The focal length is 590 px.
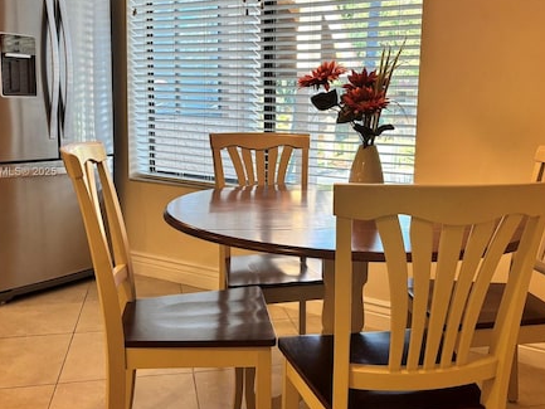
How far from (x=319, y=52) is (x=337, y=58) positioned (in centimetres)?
11

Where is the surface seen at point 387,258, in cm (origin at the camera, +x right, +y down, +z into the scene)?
(22, 10, 112)

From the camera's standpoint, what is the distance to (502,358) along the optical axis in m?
1.30

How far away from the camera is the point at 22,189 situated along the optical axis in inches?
123

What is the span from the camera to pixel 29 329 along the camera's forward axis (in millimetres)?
2854

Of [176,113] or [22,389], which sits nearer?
[22,389]

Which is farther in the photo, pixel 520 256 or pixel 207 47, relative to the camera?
pixel 207 47

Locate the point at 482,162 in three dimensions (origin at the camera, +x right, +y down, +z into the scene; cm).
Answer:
(91, -18, 251)

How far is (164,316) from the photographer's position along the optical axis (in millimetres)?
1723

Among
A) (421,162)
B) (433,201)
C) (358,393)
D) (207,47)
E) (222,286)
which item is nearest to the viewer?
(433,201)

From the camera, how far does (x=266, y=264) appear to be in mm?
2289

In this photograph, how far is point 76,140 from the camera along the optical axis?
3.31 meters

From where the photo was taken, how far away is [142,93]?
356 centimetres

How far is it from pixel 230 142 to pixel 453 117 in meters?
0.98

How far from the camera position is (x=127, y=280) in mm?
1878

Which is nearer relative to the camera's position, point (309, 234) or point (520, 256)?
point (520, 256)

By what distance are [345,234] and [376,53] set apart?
182 cm

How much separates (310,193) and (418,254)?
43.9 inches

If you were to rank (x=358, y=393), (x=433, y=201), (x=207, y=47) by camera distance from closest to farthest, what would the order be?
(x=433, y=201) → (x=358, y=393) → (x=207, y=47)

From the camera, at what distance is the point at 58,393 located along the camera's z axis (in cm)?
227

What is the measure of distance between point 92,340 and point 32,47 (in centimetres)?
152

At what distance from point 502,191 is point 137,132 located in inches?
113

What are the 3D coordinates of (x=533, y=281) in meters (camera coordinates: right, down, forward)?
(1.11, 0.33, 2.47)
